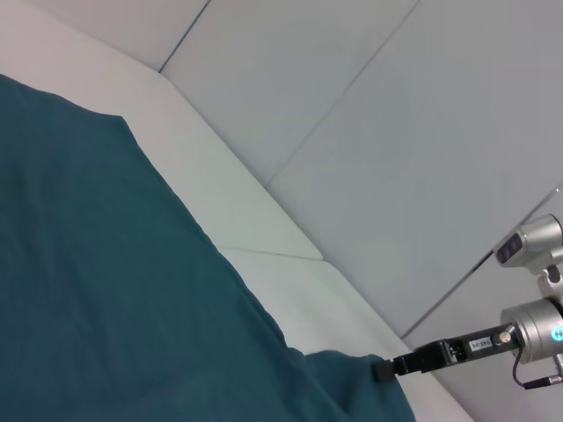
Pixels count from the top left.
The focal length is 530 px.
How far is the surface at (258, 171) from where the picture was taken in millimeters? Looks like 1058 millimeters.
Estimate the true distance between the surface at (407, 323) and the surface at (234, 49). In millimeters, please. It's about 646 millimeters.
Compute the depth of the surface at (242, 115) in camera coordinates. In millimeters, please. Depth: 1091 millimeters.
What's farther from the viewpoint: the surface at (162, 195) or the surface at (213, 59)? The surface at (213, 59) is deeper.
